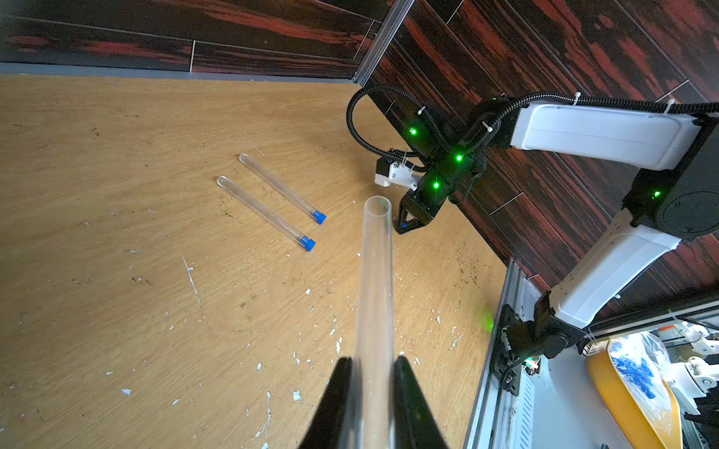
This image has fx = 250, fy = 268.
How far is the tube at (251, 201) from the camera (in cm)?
35.0
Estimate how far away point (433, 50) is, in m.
0.683
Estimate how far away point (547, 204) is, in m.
0.677
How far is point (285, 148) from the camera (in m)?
0.473
